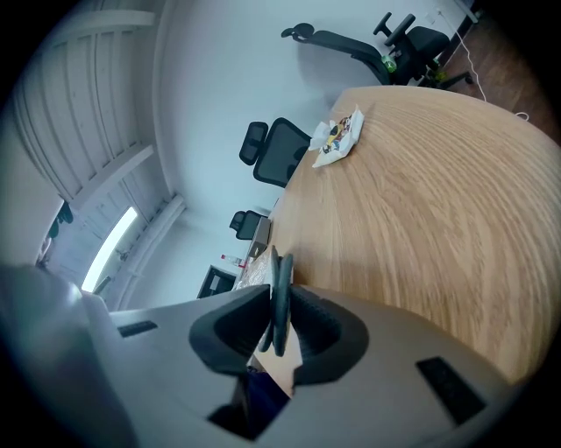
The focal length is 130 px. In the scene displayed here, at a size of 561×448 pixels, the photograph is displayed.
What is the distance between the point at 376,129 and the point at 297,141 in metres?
0.891

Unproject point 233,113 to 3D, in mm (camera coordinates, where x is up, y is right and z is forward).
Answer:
(1168, -492, 1133)

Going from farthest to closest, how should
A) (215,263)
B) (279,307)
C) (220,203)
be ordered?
(215,263)
(220,203)
(279,307)

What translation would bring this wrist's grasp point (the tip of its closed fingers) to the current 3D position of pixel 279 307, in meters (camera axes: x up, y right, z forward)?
(-0.014, 0.006, -0.013)

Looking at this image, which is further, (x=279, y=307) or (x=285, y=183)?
(x=285, y=183)

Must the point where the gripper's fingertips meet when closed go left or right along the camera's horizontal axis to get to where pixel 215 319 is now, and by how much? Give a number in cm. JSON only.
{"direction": "left", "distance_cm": 2.6}

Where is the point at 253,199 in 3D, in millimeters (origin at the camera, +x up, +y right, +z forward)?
(380, -419, 2087)

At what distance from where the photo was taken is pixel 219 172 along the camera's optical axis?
1809 mm

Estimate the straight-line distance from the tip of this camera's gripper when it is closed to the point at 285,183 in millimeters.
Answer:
1043

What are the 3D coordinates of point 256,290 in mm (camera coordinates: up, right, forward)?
(-53, -18, 96)

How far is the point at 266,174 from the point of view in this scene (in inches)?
43.03

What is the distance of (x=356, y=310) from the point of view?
0.063m

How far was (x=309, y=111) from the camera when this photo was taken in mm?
1009

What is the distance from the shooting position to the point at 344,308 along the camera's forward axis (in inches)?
2.61

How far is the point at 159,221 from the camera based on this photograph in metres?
2.201

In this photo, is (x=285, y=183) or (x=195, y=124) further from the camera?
(x=195, y=124)

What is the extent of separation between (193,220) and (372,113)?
309.2cm

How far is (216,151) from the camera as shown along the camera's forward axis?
1.545 metres

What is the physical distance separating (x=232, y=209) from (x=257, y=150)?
1612 mm

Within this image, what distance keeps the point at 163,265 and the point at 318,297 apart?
3.083 metres

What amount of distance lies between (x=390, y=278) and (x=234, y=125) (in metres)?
1.724

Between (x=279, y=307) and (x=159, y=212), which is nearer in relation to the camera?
(x=279, y=307)

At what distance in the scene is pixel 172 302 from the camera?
1.923 m

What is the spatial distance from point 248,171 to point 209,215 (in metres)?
1.652

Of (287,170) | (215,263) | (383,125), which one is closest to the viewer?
(383,125)

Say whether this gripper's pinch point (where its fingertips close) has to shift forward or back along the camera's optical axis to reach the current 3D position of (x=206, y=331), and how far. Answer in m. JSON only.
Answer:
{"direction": "back", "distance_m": 0.061}

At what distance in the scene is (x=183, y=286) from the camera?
2166 millimetres
